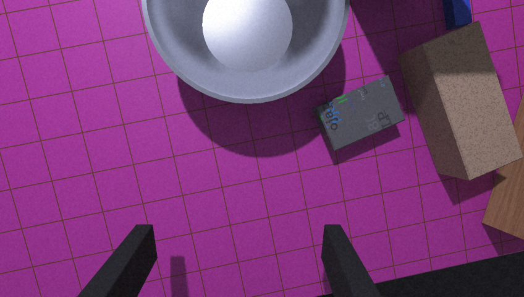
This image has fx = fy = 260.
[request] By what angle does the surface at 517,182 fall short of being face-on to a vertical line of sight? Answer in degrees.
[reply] 90
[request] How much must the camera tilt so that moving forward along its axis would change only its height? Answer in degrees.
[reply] 5
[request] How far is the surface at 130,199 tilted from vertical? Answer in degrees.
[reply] 90
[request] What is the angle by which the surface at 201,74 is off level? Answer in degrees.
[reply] 57
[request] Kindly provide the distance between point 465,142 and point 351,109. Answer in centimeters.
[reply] 6.9
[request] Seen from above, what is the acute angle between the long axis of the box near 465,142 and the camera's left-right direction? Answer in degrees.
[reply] 67
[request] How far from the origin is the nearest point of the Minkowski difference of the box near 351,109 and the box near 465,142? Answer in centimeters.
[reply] 1.7
